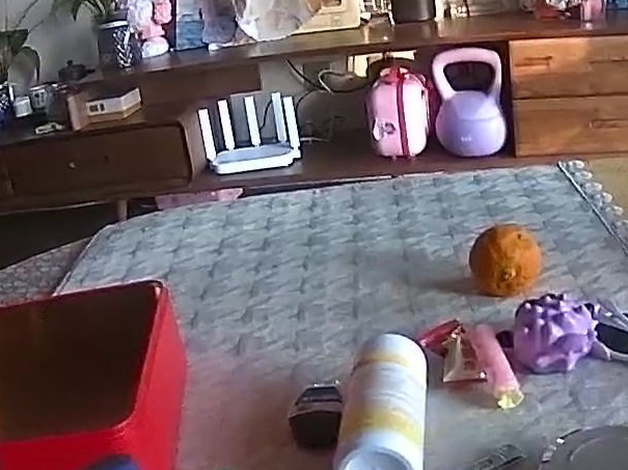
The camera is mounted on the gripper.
Prompt: If the white-and-yellow bottle @ x=382, y=416 were packed so it is in the same image column as the purple spiky toy, would that mean pushing it left?
Response: no

Prompt: If the orange ball were knocked directly away from the white-and-yellow bottle @ x=382, y=416, would it slide toward the left or right edge of the picture?
Response: right

